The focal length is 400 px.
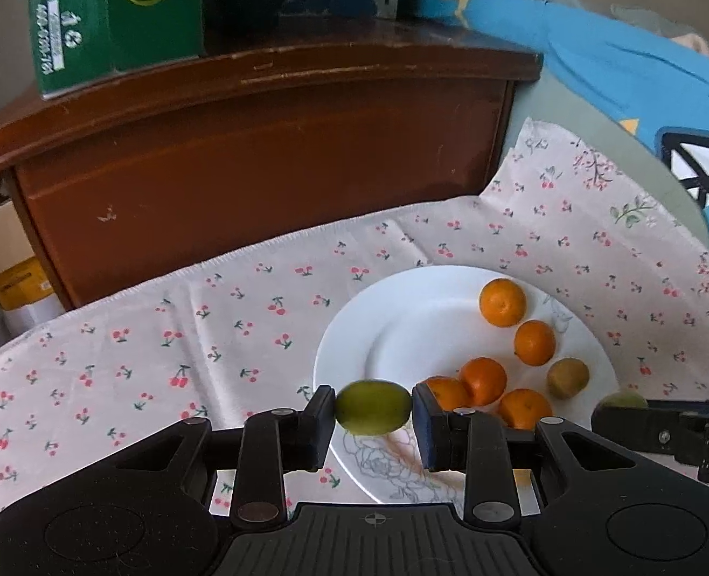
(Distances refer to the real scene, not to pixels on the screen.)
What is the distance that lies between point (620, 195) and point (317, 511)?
35.0cm

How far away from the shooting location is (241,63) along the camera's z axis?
0.726 ft

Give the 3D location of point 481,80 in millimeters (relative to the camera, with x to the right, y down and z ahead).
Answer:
(116, -195, 327)

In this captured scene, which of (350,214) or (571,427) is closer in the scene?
(571,427)

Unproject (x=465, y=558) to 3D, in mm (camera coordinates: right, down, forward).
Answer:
(16, 40, 48)

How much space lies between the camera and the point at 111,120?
0.205 m

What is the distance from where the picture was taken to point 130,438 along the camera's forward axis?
21.1 cm

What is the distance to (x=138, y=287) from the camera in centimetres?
29.5

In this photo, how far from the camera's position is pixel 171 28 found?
0.617ft

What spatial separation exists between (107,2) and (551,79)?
0.381 m

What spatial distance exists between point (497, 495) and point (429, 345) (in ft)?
0.682

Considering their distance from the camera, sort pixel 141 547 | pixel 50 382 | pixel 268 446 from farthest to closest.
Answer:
pixel 50 382 → pixel 268 446 → pixel 141 547

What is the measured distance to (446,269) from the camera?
1.014 feet

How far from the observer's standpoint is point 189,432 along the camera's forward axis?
93 mm

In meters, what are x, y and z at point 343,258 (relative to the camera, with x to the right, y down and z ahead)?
(-0.009, -0.024, 0.335)

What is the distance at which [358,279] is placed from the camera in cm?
31.9

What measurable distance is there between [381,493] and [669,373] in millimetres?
256

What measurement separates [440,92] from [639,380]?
29.3 centimetres

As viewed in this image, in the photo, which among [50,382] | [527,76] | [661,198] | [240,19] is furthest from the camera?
[240,19]

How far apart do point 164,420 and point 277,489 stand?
0.194 meters

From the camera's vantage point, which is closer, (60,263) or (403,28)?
(60,263)

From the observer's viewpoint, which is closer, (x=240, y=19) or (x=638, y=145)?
(x=638, y=145)

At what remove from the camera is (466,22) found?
0.389m
